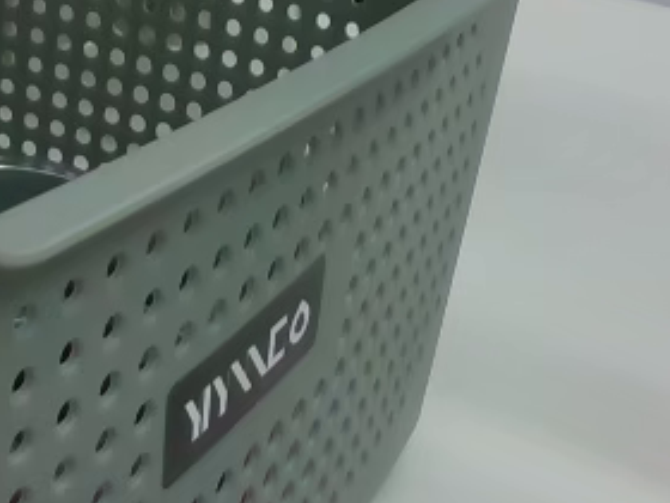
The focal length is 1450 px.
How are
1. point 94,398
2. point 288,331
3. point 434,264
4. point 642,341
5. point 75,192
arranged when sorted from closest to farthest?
point 75,192 < point 94,398 < point 288,331 < point 434,264 < point 642,341

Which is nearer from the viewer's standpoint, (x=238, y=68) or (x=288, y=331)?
(x=288, y=331)

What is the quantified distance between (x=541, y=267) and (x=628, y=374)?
7.4 cm

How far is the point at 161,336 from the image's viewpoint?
0.746 feet

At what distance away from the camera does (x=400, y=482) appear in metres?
0.411

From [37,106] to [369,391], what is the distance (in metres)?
0.194

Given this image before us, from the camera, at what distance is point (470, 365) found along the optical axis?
47.4cm

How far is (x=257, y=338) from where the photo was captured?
10.27 inches

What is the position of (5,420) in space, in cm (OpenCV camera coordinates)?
(-4.5, 2.3, 19.6)

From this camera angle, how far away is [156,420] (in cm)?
23.5

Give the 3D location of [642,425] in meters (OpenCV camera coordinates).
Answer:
(0.094, 0.053, 0.458)

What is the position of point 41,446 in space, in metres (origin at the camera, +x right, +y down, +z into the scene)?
(-0.042, 0.028, 0.206)

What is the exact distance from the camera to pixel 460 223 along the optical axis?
38.7 centimetres

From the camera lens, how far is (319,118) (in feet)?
0.831

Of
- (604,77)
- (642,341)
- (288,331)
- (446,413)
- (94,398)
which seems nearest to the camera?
(94,398)

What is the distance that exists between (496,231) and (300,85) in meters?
0.339

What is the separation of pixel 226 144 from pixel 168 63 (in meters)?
0.255

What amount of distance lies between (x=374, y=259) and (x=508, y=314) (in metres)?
0.205

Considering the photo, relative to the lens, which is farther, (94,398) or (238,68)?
(238,68)

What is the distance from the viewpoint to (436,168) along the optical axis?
0.339 metres

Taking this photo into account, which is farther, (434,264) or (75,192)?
(434,264)

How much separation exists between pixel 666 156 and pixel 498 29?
32.8 cm

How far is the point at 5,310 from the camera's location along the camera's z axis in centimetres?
18.6
